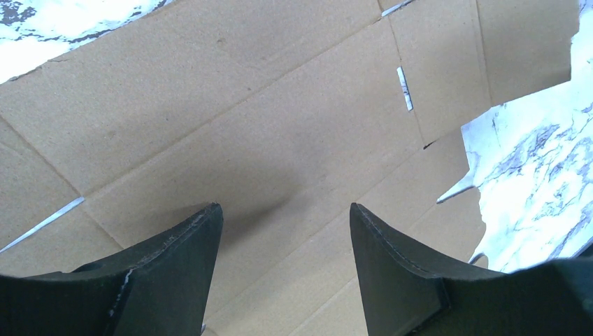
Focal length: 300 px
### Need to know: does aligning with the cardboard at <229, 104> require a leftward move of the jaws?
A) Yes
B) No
A

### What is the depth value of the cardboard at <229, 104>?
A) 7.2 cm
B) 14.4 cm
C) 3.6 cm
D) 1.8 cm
B

